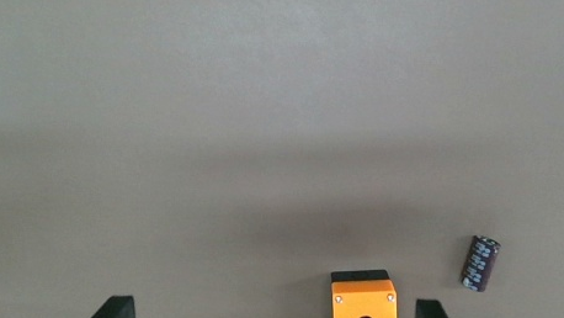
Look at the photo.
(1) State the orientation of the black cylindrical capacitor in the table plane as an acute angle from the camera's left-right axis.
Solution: 74 deg.
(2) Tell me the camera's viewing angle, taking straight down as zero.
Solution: 10 deg.
